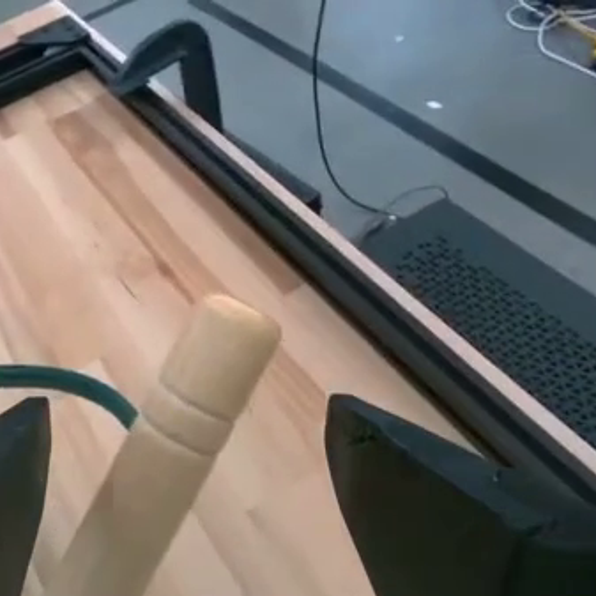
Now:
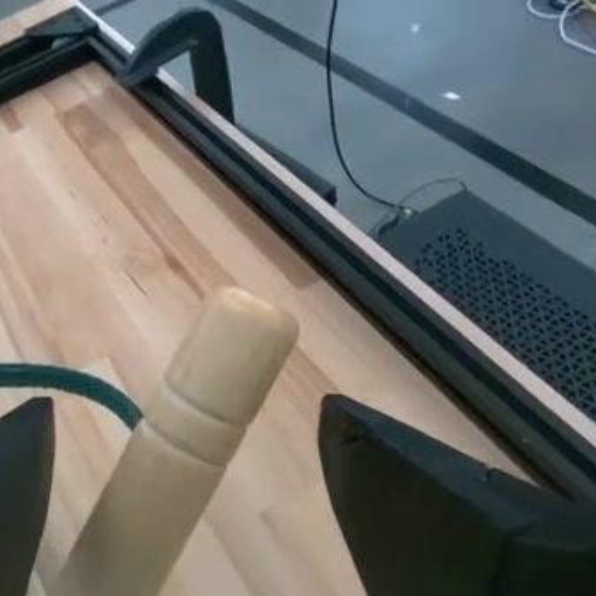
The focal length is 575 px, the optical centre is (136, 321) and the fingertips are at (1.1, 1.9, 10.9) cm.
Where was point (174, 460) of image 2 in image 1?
[169, 453]
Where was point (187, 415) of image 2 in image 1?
[181, 410]
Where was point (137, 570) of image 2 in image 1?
[131, 560]
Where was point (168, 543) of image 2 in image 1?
[162, 531]
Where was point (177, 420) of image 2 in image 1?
[172, 415]
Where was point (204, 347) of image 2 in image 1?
[195, 349]
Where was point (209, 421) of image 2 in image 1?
[201, 416]
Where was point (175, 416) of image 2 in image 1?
[170, 412]
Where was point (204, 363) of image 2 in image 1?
[195, 363]
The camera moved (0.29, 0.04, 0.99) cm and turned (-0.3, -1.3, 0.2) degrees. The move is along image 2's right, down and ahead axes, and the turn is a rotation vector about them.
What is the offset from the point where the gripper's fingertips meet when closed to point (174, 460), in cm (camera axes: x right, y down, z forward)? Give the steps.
Match in image 1: (169, 453)
Lens distortion: small
Corrected for the turn = (169, 453) rotated by (0.3, 1.3, -0.2) degrees = (183, 450)
Parallax in y = 450 - 460 = -10 px
Pixels from centre = 450 - 321 = 129 px
Depth = (focal length * move down - pixels from centre * move ahead) / parallax = (575 * 0.04 - 129 * 0.99) / (-10) = (23 - 127.71) / (-10) = -104.71 / (-10) = 10.5 cm
Right of the camera = (x - centre x) * depth / focal length = (174 - 136) * 10.5 / 575 = 0.7 cm
Down from the camera = (y - centre y) * depth / focal length = (460 - 321) * 10.5 / 575 = 2.5 cm
From the fingertips = (right, down, depth) - fingertips = (0.7, 2.5, 10.5) - (1.1, 1.9, 10.9) = (-0.4, 0.6, -0.4) cm
Between the fingers? yes
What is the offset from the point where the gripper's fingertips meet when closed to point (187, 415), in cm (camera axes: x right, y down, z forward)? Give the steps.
Match in image 1: (181, 410)
Lens distortion: small
Corrected for the turn = (181, 410) rotated by (0.3, 1.3, -0.2) degrees = (194, 407)
Parallax in y = 407 - 415 = -8 px, too small to triangulate
Depth by eye: about 9.5 cm
Right of the camera = (x - centre x) * depth / focal length = (187 - 136) * 9.5 / 575 = 0.8 cm
Down from the camera = (y - centre y) * depth / focal length = (415 - 321) * 9.5 / 575 = 1.6 cm
From the fingertips = (right, down, depth) - fingertips = (0.8, 1.6, 9.5) - (1.1, 1.9, 10.9) = (-0.3, -0.3, -1.4) cm
Between the fingers? yes
